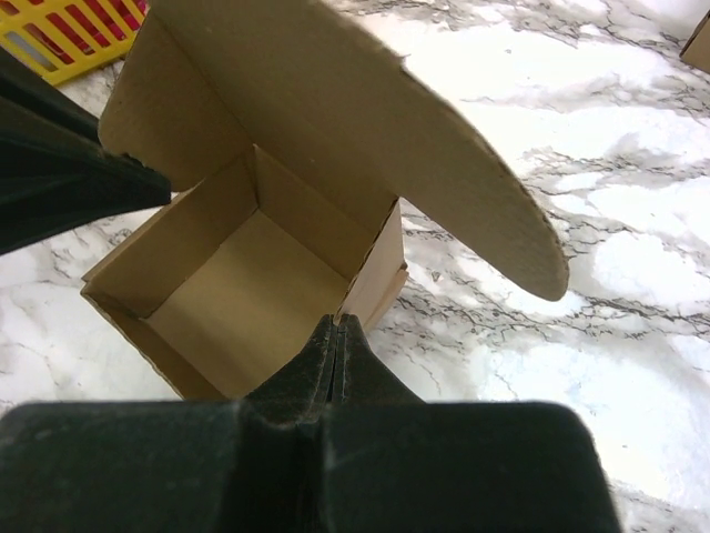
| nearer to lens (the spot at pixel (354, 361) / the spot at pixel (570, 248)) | spot at pixel (354, 361) |
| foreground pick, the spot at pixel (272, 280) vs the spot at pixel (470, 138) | spot at pixel (470, 138) |
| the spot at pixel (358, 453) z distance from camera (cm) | 3.2 |
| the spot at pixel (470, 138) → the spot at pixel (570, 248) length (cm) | 20.3 |
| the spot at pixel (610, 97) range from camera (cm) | 29.1 |
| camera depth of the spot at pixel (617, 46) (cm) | 30.4 |
